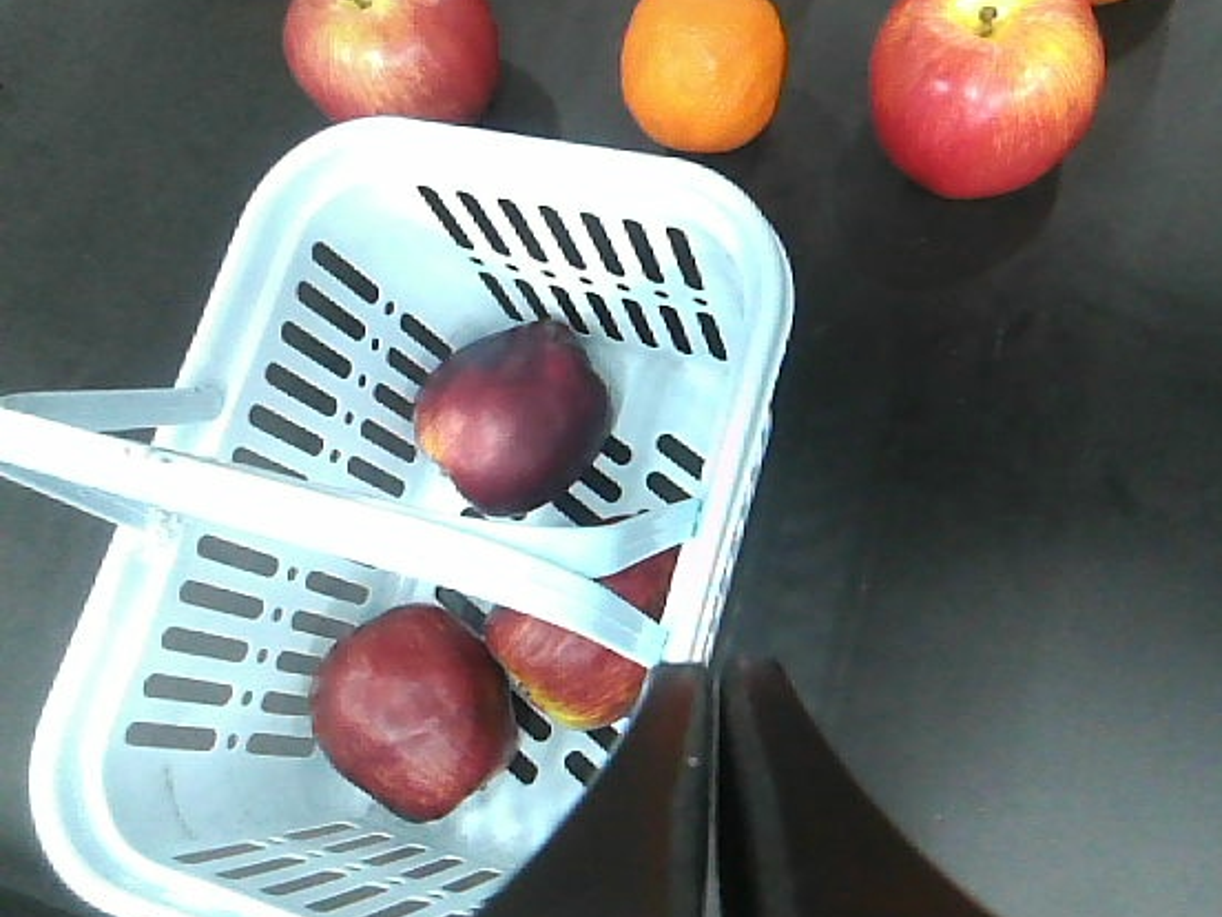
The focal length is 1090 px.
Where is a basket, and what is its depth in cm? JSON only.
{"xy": [268, 904], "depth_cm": 34.9}
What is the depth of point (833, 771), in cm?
9.2
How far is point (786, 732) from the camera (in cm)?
9.9
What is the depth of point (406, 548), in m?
0.247
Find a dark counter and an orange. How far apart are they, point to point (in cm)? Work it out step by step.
Dark counter: pixel (1107, 639), depth ≈ 44.6 cm
Orange: pixel (702, 63), depth ≈ 48.6 cm
Offset in the image plane ≈ 29.8 cm
Depth offset = 48.6 − 44.6 = 4.0 cm
Straight-line distance = √(offset in the image plane² + depth offset²) = √(29.8² + 4.0²) = 30.1 cm
